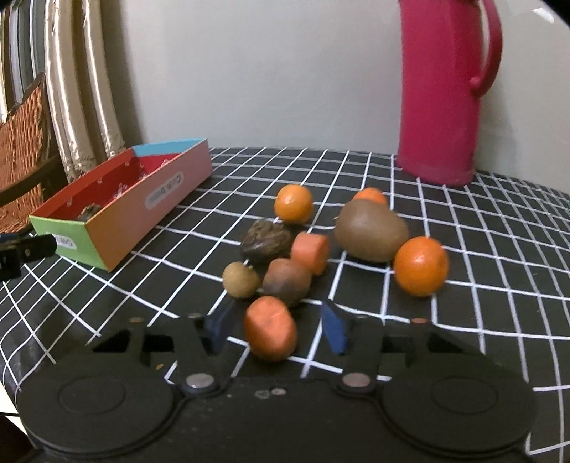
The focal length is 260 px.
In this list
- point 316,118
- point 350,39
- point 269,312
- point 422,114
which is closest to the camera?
point 269,312

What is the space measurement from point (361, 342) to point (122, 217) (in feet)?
0.801

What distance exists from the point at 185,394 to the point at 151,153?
0.452 meters

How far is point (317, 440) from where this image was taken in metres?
0.039

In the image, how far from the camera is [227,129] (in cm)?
53.7

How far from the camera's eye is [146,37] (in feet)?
1.470

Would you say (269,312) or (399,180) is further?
(399,180)

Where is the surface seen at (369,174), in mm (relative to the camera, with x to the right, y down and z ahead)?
(129, -95, 353)

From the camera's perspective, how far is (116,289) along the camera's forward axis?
205mm

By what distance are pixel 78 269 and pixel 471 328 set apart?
0.367 m

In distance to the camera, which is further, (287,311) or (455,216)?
(455,216)

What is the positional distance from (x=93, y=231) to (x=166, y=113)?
494mm

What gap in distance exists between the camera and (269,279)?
6.82 inches

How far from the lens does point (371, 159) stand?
40.1cm

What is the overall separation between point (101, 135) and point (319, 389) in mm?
775

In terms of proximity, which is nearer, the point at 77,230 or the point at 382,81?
the point at 77,230

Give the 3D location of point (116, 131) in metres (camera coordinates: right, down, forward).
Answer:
(-0.434, -0.294, 0.571)

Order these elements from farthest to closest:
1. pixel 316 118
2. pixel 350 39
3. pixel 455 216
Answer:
pixel 316 118, pixel 350 39, pixel 455 216

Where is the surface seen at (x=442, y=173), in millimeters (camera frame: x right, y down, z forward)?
(229, -94, 310)

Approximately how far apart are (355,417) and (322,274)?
16.2cm

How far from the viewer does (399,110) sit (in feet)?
1.274

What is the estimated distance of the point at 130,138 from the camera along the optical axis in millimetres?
646

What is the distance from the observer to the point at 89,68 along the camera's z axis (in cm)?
44.3
